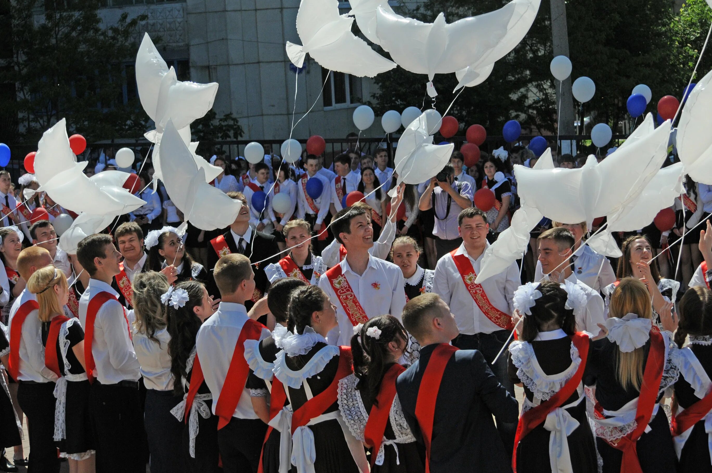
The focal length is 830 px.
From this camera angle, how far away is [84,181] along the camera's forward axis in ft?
15.2

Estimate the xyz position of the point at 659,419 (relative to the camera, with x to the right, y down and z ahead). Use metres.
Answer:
(1.45, 0.88, 3.96)

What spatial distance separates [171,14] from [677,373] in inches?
797

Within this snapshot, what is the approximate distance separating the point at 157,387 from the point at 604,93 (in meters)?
15.3

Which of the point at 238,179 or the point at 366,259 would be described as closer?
the point at 366,259

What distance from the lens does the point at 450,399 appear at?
334 cm

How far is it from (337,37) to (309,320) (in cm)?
167

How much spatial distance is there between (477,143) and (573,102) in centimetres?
646

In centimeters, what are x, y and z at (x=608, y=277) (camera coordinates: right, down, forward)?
(171, 27, 560)

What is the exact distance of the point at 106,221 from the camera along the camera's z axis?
4.92m

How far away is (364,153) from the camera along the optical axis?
44.0 feet

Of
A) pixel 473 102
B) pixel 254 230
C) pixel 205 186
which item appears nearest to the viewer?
pixel 205 186

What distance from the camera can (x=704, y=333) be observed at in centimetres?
397

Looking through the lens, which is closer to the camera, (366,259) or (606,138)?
(366,259)

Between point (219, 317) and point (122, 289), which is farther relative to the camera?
point (122, 289)

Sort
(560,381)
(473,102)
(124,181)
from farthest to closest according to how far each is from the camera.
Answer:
1. (473,102)
2. (124,181)
3. (560,381)

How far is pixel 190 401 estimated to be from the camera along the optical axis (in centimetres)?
421

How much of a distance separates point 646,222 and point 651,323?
0.52 metres

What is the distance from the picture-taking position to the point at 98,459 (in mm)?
4649

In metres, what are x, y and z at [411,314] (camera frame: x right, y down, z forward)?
(0.23, 0.33, 3.49)

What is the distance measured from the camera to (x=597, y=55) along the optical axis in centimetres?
1730

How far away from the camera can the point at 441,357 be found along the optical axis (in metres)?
3.36

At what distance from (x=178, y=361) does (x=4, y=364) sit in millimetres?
1391
